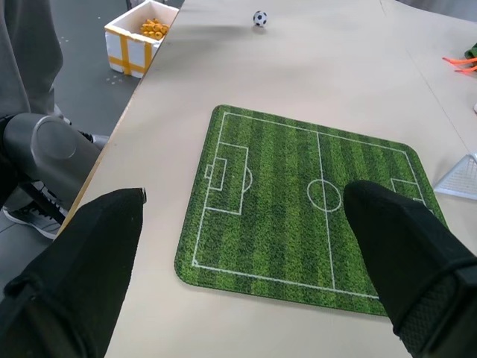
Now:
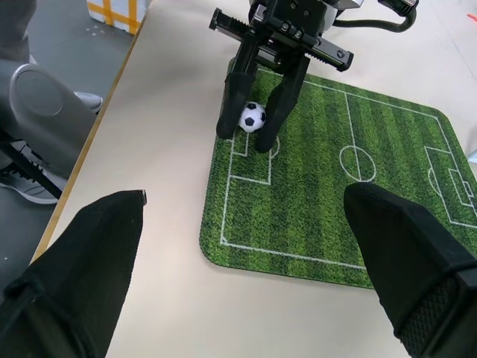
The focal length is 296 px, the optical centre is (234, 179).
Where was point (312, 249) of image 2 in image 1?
[275, 271]
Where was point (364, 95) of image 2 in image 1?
[335, 133]
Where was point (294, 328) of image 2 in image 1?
[253, 341]
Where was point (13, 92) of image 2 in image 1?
[34, 140]
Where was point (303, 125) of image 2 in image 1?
[275, 162]
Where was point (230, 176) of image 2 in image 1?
[205, 208]
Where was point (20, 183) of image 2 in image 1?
[38, 221]
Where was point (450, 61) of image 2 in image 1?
[422, 100]
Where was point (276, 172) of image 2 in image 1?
[246, 204]
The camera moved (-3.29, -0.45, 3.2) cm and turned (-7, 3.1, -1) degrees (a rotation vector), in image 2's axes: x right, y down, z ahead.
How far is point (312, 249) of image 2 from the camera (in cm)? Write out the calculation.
Match in image 1: (275, 271)
Lens distortion: small
Without the rotation = (275, 271) rotated by (7, -3.1, 1) degrees = (257, 233)
Parallax in x = 257 - 312 = -55 px
Pixels from centre = 257 - 234 = 23 px
Depth = (focal length * move right - pixels from centre * move ahead) / parallax = (296 * (-3.29) - 23 * 3.2) / (-55) = (-973.84 - 73.6) / (-55) = -1047.44 / (-55) = 19.0 cm
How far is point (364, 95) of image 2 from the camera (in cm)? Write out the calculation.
Match in image 1: (335, 133)
Lens distortion: small
Without the rotation = (335, 133) rotated by (7, -3.1, 1) degrees = (321, 98)
Parallax in x = 321 - 364 = -43 px
Pixels from centre = 321 - 234 = 87 px
Depth = (focal length * move right - pixels from centre * move ahead) / parallax = (296 * (-3.29) - 87 * 3.2) / (-43) = (-973.84 - 278.4) / (-43) = -1252.24 / (-43) = 29.1 cm
